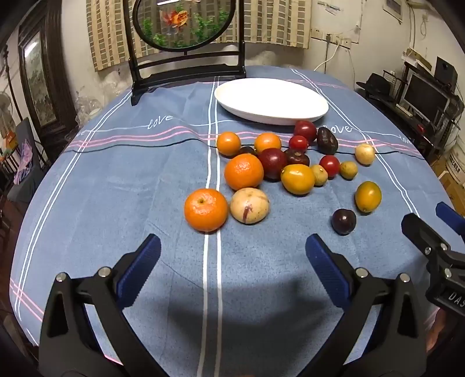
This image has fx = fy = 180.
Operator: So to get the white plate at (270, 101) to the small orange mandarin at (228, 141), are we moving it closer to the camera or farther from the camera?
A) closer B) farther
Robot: A) closer
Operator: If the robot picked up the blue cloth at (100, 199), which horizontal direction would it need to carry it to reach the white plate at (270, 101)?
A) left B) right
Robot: B) right
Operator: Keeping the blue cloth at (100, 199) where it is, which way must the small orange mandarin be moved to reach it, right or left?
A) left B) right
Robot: A) left
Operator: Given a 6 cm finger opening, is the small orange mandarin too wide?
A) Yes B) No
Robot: B) No
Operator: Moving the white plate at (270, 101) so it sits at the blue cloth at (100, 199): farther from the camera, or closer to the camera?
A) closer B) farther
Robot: A) closer
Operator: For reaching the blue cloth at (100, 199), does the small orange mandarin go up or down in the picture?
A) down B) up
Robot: A) down
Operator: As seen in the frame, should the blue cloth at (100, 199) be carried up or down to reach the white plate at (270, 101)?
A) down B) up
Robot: B) up
